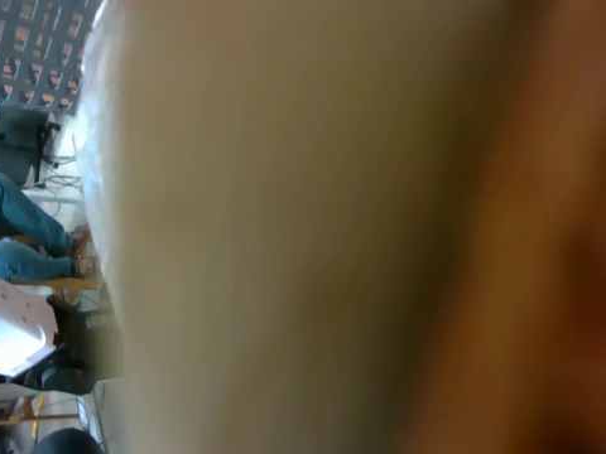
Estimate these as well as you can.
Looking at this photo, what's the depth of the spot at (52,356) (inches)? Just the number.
15.5
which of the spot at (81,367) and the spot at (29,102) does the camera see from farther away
spot at (29,102)
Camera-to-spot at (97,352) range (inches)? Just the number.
17.1
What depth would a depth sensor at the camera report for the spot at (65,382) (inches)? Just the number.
16.5
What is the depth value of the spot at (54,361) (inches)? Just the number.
15.6
